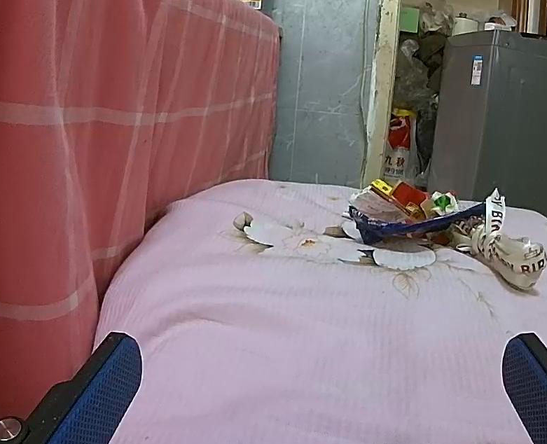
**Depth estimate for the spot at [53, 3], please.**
about 170 mm

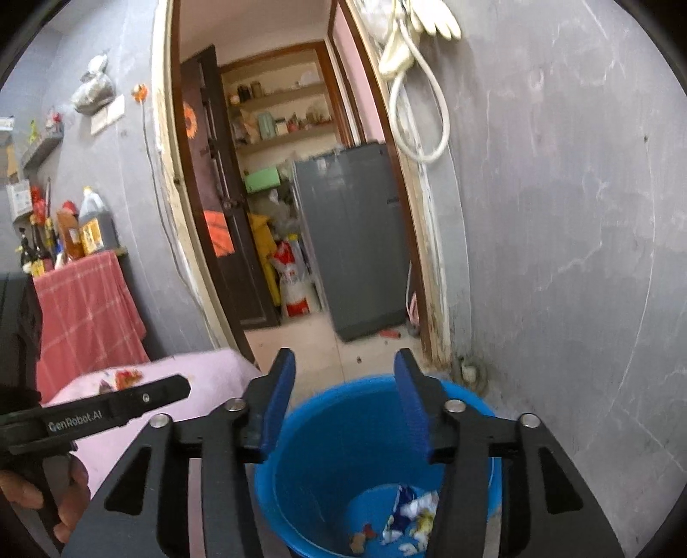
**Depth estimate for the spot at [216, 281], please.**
about 803 mm

